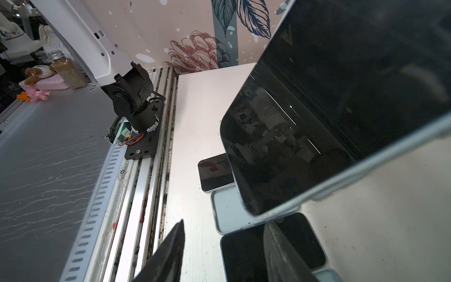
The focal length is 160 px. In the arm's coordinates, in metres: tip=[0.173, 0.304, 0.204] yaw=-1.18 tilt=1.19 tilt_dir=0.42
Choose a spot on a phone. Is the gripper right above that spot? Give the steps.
Phone: pixel (242, 245)
Going straight down, the gripper lands at: (232, 263)
Gap right in the image ≈ 0.015 m
Gap up in the image ≈ 0.022 m
Image right, in the arm's axes = (cos(yaw), sin(yaw)) = (cos(-1.18), sin(-1.18)) = (0.381, -0.925)
Image up, in the arm's axes = (-sin(yaw), cos(yaw)) = (0.925, 0.381)
Move = gap right × image right + gap up × image up = 0.015 × (0.381, -0.925) + 0.022 × (0.925, 0.381) = (0.026, -0.005) m
Target = tip + move = (0.173, 0.304) + (0.026, -0.005) = (0.199, 0.299) m
Length of the move = √(0.026² + (-0.005)²) = 0.026 m
Lined up (within 0.02 m)? 0.026 ≥ 0.02, so no
